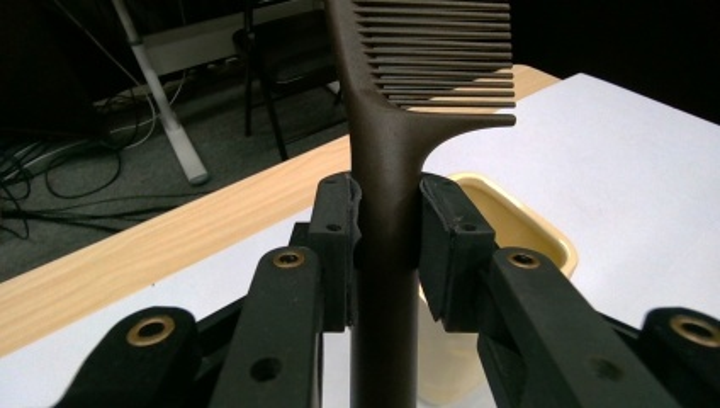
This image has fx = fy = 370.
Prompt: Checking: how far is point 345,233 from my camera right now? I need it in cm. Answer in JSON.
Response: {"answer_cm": 7.7}

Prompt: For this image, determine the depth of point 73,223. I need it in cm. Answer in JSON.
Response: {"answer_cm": 124.1}

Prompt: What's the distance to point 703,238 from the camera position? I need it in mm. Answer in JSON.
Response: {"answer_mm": 318}

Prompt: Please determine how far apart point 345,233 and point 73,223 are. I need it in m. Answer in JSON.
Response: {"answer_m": 1.515}

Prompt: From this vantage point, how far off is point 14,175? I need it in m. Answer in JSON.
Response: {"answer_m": 1.393}

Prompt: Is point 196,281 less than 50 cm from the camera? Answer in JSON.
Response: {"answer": true}

